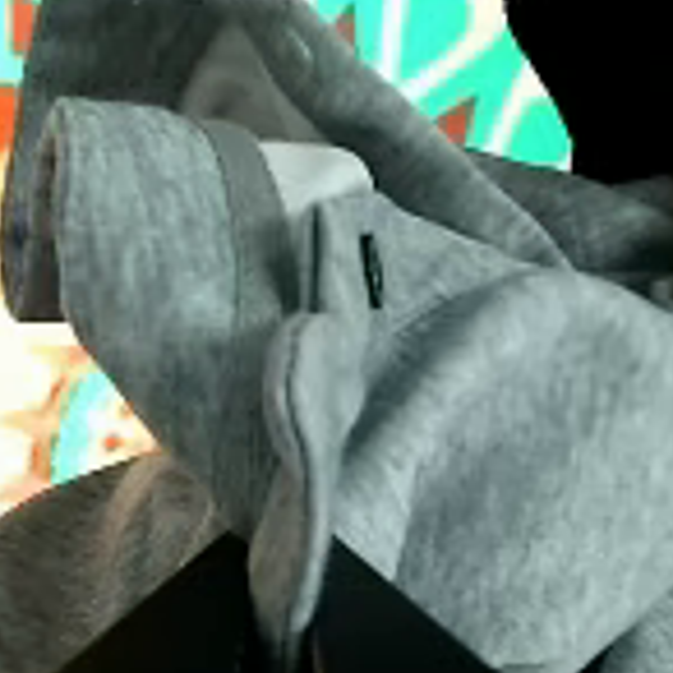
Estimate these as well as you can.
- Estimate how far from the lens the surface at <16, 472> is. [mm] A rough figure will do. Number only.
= 272
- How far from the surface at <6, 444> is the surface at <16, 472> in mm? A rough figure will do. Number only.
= 8
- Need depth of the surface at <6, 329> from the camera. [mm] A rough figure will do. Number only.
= 266
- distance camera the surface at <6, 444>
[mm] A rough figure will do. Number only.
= 270
